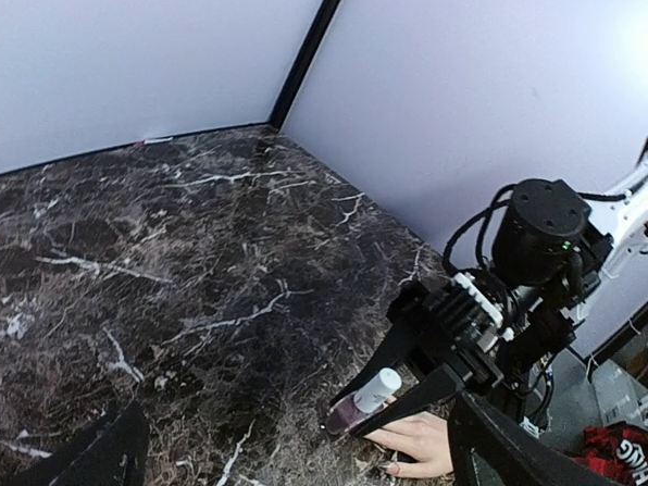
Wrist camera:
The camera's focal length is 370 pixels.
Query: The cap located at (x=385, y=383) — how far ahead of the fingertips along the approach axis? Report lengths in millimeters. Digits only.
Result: 83
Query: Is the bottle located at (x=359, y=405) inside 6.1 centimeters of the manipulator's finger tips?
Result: No.
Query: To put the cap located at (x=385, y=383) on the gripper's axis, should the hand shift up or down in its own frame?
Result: down
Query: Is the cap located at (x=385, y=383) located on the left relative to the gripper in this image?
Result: No.
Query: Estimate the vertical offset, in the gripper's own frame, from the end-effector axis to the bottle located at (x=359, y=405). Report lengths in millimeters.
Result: down 99
